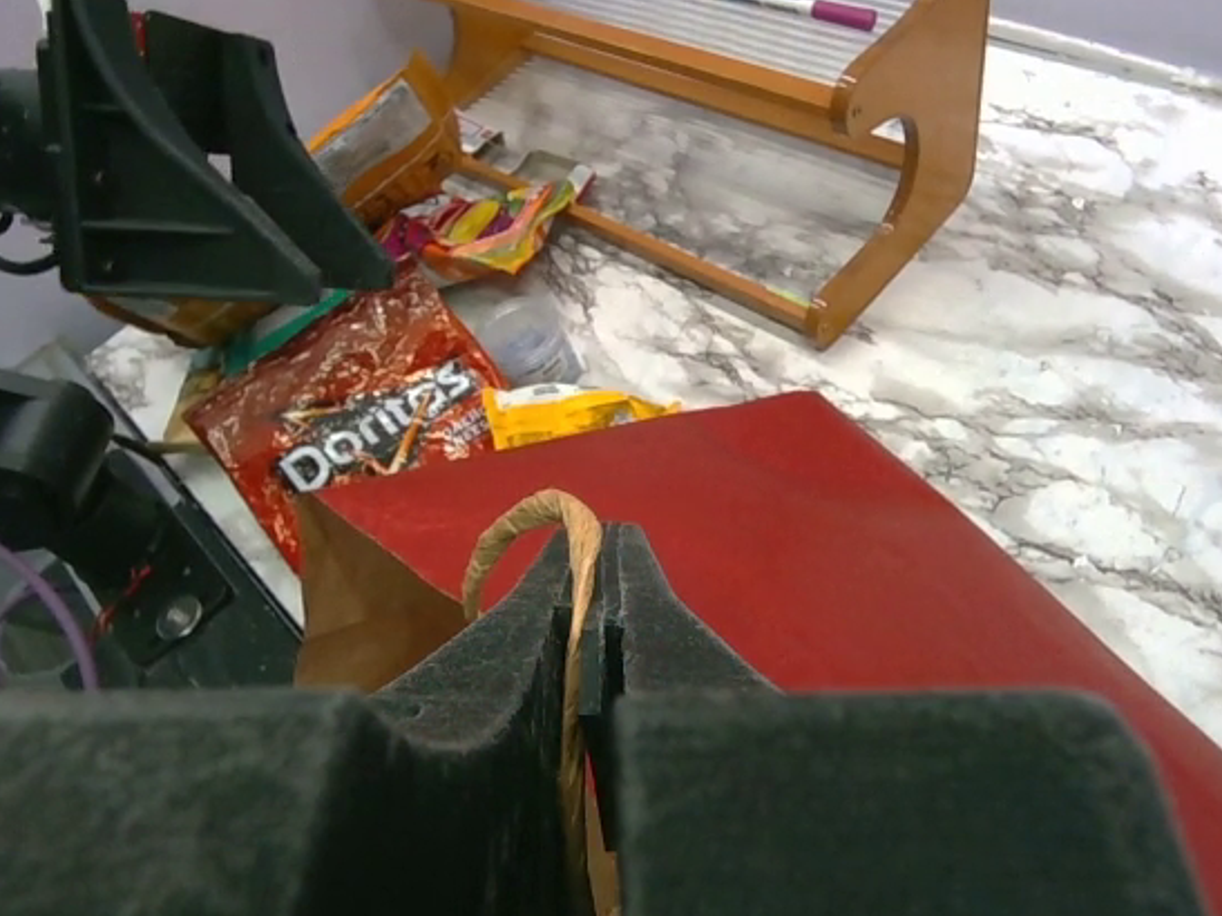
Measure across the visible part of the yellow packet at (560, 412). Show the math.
True size ≈ 10.2 cm
Edge pixels: (487, 420), (656, 403)
Size in pixels = √((656 - 487)² + (420 - 403)²) = 170 px
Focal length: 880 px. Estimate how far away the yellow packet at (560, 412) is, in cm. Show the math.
Depth = focal length · true size / size in pixels = 880 · 10.2 / 170 = 52.8 cm
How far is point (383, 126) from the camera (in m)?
0.584
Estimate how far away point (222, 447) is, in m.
0.534
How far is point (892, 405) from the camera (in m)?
0.539
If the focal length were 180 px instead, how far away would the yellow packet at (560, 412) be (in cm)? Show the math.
Depth = focal length · true size / size in pixels = 180 · 10.2 / 170 = 10.8 cm
